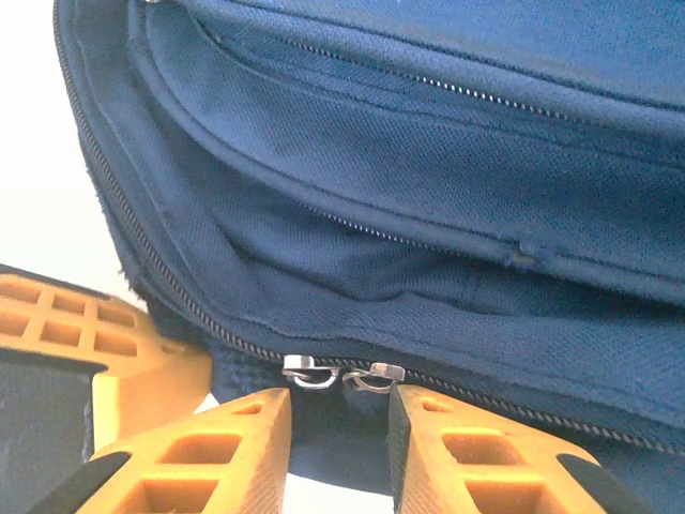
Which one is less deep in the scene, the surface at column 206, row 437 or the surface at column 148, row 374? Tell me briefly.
Pretty sure it's the surface at column 206, row 437.

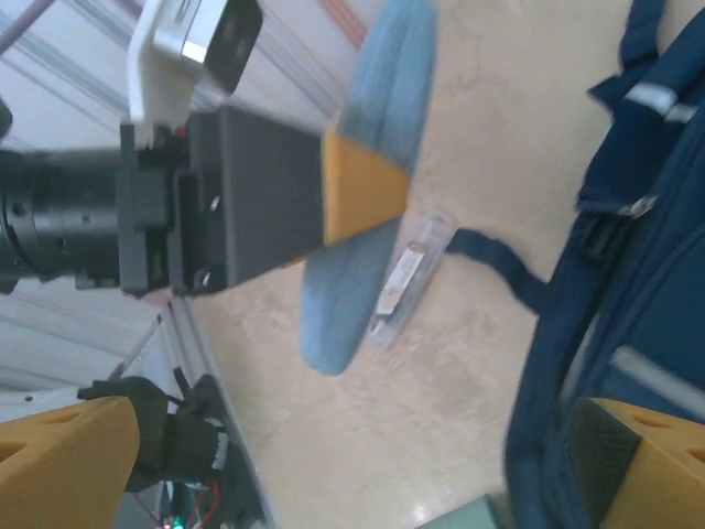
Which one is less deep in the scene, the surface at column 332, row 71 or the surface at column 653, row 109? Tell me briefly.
Pretty sure it's the surface at column 653, row 109.

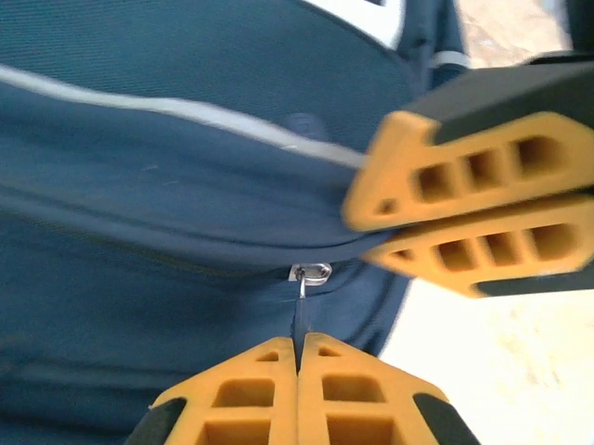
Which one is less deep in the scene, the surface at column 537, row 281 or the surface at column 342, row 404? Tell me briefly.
Pretty sure it's the surface at column 342, row 404.

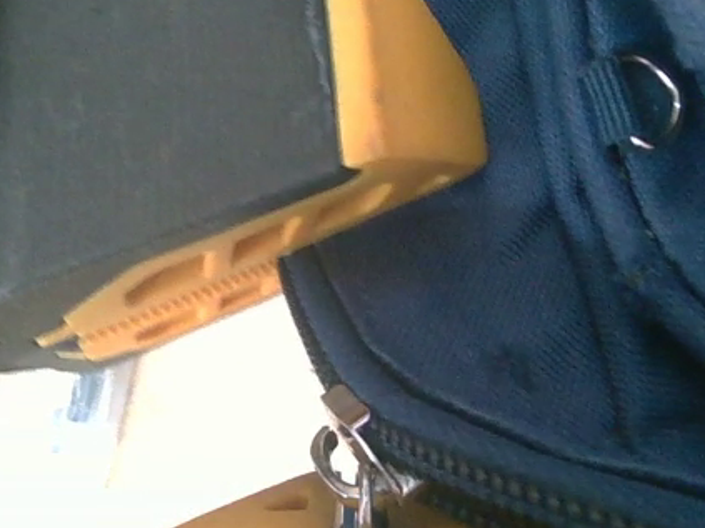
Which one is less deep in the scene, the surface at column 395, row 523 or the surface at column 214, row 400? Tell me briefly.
Pretty sure it's the surface at column 395, row 523.

